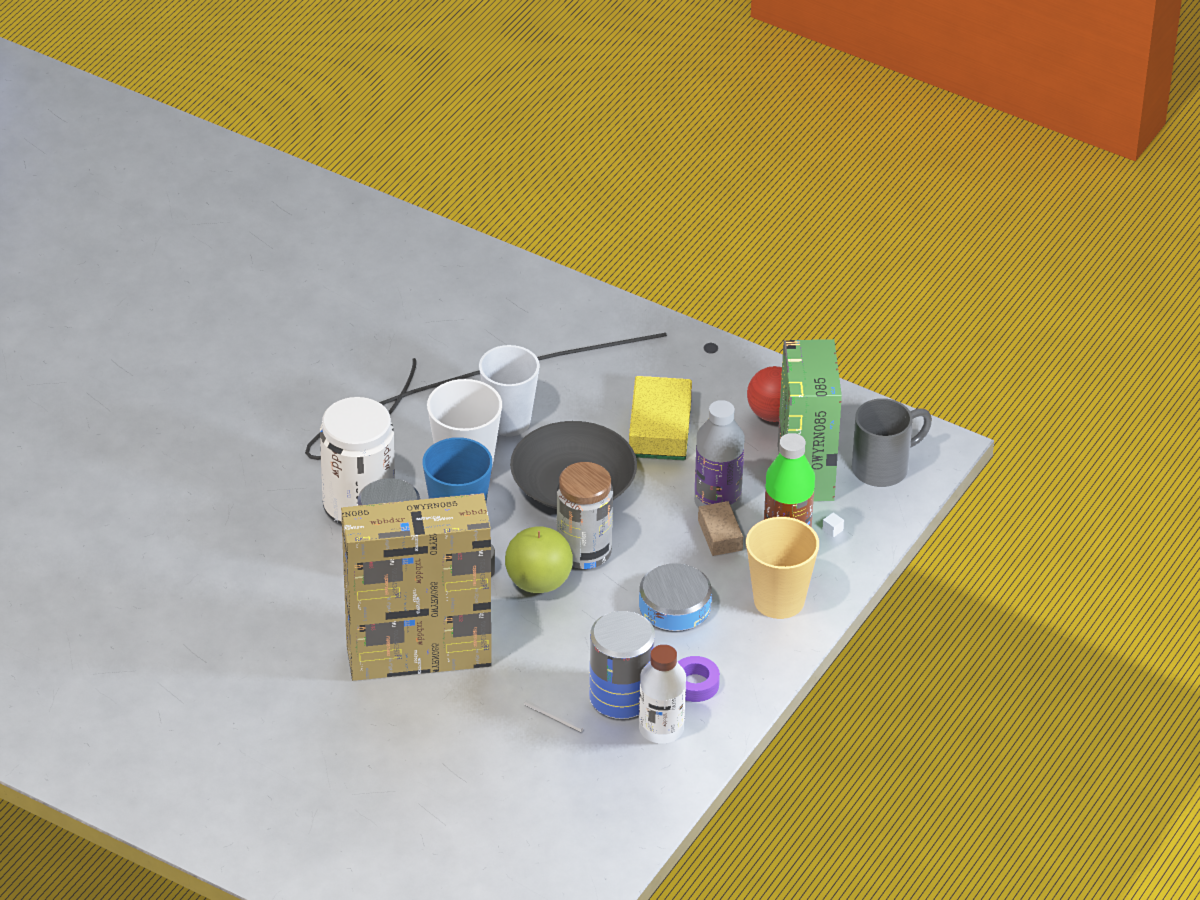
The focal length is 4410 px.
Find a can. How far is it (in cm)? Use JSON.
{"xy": [675, 596], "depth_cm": 516.7}
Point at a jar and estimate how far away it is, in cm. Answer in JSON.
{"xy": [586, 513], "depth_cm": 517.6}
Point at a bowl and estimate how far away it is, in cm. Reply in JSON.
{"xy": [565, 450], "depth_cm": 538.3}
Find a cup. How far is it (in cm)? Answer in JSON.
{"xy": [512, 385], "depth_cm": 533.9}
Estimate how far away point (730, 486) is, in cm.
528.7
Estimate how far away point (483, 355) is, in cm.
537.7
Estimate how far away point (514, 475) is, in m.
5.315
